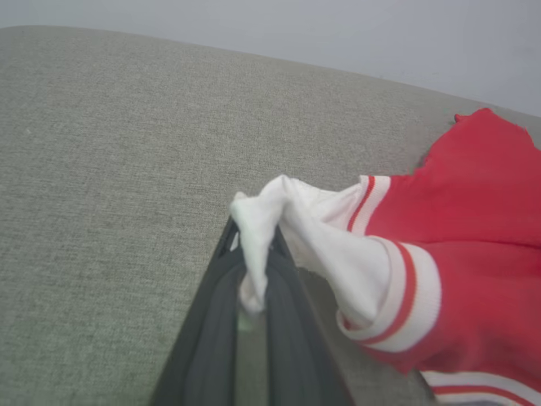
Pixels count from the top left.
Question: What distance separates the point at x=248, y=75 from the camera? I need it in m.
Answer: about 0.312 metres

Question: I'm trying to figure out how much farther back the point at x=264, y=134 is than the point at x=123, y=379. Any idea? I need it in m.
Answer: about 0.115 metres

Question: At what distance from the camera does the point at x=301, y=56 appear? I need it in m.
Answer: about 0.540 metres

Question: what is distance of the point at x=195, y=230 to the camera
I need it in m.
Answer: about 0.162 metres

Question: Which is nearest the camera out of the point at x=49, y=371 and the point at x=285, y=21?
Answer: the point at x=49, y=371

Question: What is the Euclidean distance between the point at x=285, y=21 and the point at x=248, y=75? I need it in m.
Answer: about 0.266 metres

